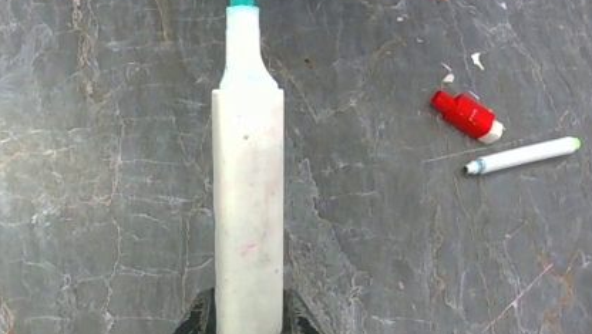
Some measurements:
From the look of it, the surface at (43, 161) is 25.3 cm from the camera.
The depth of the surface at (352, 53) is 33.2 cm.
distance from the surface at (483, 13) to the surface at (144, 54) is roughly 20.4 cm
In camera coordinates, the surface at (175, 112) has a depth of 28.3 cm.
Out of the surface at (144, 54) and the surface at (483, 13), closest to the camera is the surface at (144, 54).
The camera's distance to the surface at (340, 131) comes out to 31.4 cm.
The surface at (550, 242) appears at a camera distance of 34.6 cm.
